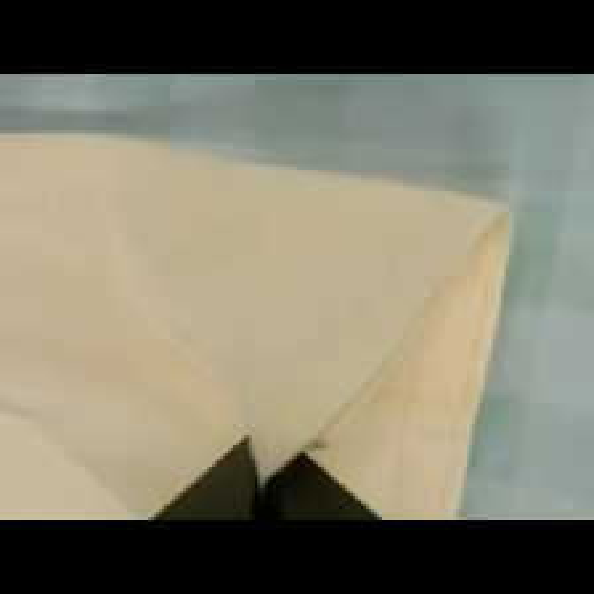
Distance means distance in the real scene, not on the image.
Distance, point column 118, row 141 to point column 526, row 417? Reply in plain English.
roughly 21 centimetres
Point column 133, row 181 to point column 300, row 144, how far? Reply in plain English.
The distance is about 8 centimetres.
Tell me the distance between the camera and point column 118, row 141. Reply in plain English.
28 centimetres or so.
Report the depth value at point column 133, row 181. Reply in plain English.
That's 28 centimetres.
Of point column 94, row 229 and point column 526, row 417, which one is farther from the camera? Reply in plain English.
Looks like point column 94, row 229.
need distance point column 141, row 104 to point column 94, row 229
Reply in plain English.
roughly 6 centimetres
